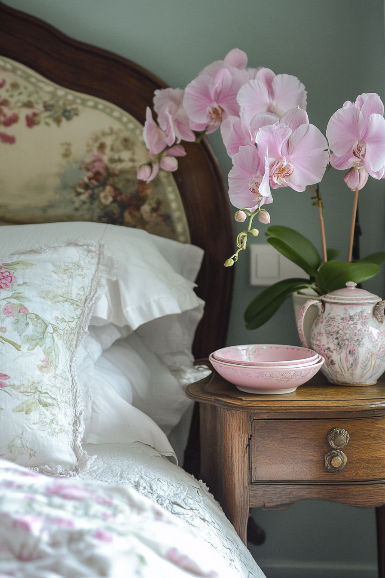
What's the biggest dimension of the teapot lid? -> about 9.1 centimetres
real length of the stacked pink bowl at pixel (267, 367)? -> about 16.2 centimetres
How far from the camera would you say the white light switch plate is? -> about 139.3 centimetres
